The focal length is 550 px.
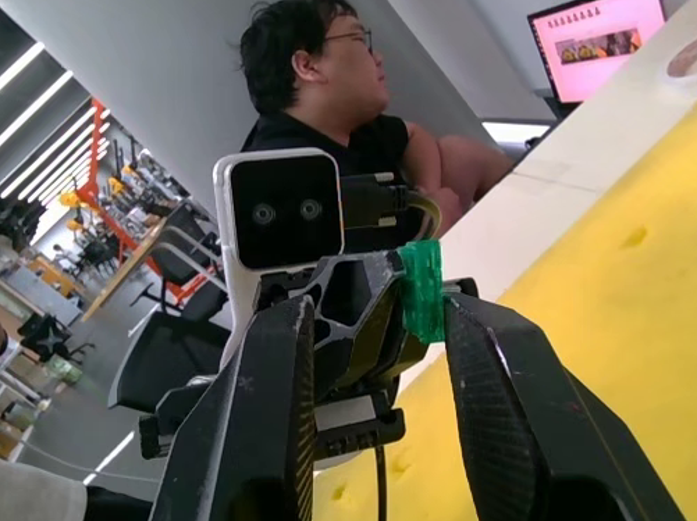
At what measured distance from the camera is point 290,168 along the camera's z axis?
20.8cm

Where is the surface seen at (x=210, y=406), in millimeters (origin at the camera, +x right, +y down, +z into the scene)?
(-17, 18, 67)

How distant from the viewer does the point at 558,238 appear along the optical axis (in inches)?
20.98

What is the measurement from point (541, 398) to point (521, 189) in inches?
24.36

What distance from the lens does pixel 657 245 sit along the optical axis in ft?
1.388

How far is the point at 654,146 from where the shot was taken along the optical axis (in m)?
0.517

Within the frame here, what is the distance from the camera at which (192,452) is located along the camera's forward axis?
0.062 meters

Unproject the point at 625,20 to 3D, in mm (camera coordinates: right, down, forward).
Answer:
(525, -457, 1049)

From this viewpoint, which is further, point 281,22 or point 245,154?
point 281,22

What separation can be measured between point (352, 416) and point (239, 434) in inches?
4.13

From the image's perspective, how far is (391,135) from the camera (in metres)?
1.020

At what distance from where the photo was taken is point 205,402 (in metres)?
0.068

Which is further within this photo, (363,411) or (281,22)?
(281,22)

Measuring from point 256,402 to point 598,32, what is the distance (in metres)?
1.275

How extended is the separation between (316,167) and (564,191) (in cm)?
44.4

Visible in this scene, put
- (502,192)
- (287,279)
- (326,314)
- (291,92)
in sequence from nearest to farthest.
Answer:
(326,314)
(287,279)
(502,192)
(291,92)

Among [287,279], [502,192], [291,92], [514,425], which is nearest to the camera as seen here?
[514,425]

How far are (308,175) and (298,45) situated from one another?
0.788 metres

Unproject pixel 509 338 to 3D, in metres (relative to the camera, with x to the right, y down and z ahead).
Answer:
(0.022, 0.011, 0.076)

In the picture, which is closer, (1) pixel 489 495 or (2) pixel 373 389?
(1) pixel 489 495

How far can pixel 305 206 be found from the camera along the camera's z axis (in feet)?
0.686

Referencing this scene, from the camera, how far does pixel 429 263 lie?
0.337ft
